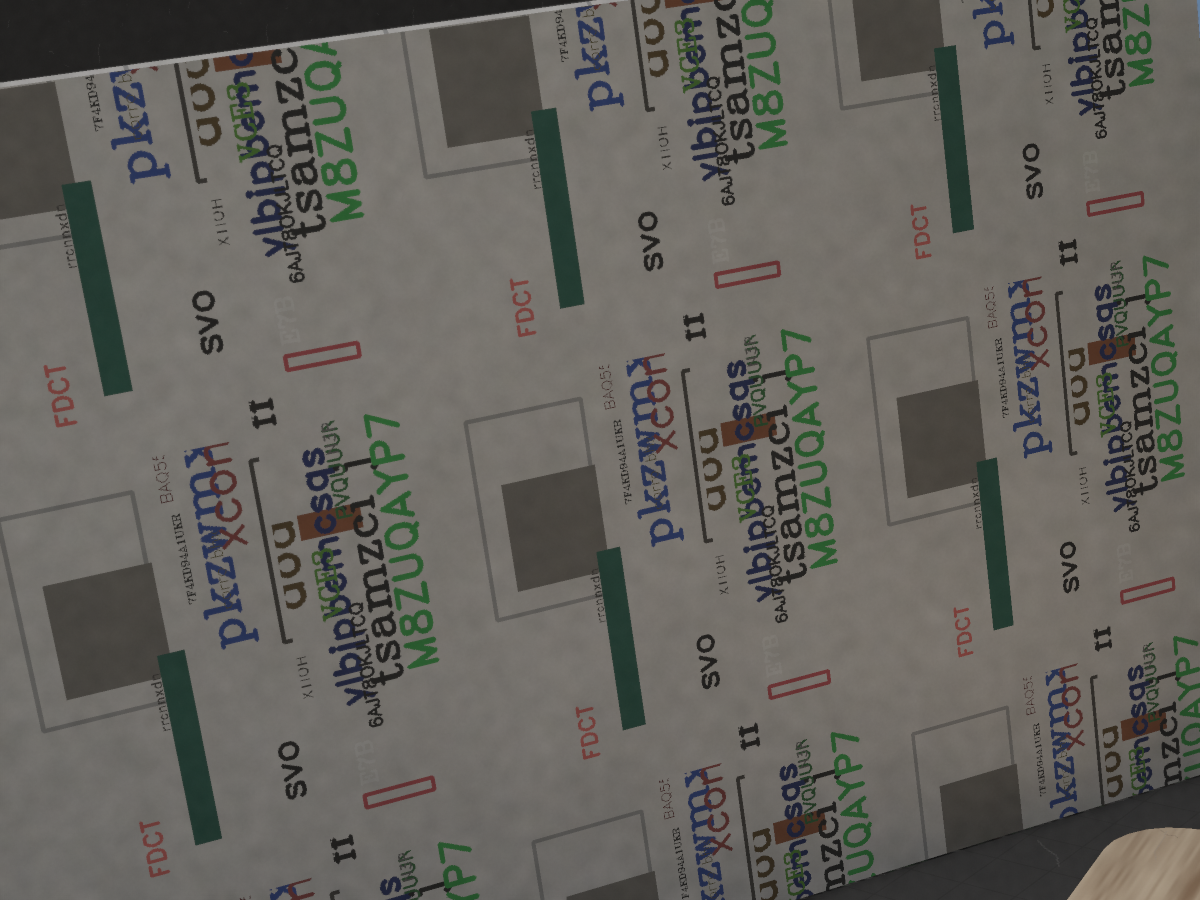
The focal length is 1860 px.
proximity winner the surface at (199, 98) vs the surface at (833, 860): the surface at (199, 98)
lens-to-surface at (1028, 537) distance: 15.5 inches
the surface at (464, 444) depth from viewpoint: 13.7 inches
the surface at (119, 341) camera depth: 12.7 inches
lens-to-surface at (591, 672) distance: 14.3 inches
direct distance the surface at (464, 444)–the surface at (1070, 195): 5.4 inches
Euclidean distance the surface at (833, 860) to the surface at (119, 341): 7.1 inches
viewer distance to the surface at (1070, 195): 15.1 inches
